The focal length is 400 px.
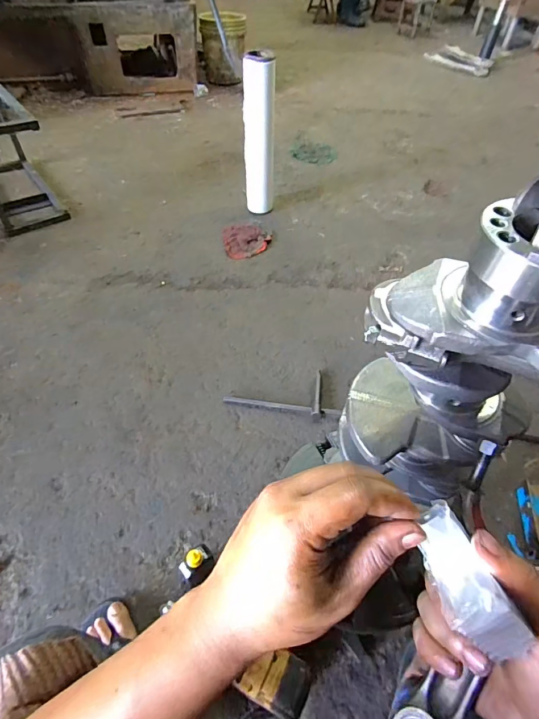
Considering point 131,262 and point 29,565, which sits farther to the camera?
point 131,262

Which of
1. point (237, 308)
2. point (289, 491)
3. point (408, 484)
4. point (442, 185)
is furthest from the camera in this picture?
point (442, 185)

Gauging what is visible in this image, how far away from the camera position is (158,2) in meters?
2.14

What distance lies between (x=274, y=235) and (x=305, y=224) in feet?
0.47

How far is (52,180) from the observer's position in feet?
5.54

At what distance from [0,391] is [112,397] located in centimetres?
28.6

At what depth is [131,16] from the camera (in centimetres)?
213.7

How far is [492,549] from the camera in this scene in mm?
225

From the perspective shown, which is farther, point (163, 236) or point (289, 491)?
point (163, 236)

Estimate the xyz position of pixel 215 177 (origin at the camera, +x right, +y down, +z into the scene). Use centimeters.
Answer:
(-23.0, -78.0, 170.4)

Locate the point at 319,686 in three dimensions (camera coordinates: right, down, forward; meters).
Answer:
(0.085, 0.549, 0.669)

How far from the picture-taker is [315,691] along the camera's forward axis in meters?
0.66

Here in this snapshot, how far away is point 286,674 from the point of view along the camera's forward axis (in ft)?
1.61

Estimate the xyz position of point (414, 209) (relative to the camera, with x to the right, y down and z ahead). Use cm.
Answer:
(59.6, -61.9, 163.9)

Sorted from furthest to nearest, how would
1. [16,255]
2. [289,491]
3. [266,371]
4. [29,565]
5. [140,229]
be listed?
[140,229] → [16,255] → [266,371] → [29,565] → [289,491]

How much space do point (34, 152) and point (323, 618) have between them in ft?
7.30

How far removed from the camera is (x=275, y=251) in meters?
1.43

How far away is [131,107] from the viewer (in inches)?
87.92

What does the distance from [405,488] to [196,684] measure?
0.33 m

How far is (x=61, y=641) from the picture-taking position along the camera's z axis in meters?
0.28

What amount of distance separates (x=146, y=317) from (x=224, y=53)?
2052 mm

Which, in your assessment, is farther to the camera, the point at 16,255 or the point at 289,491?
the point at 16,255

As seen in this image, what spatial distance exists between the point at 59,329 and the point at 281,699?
1023 mm
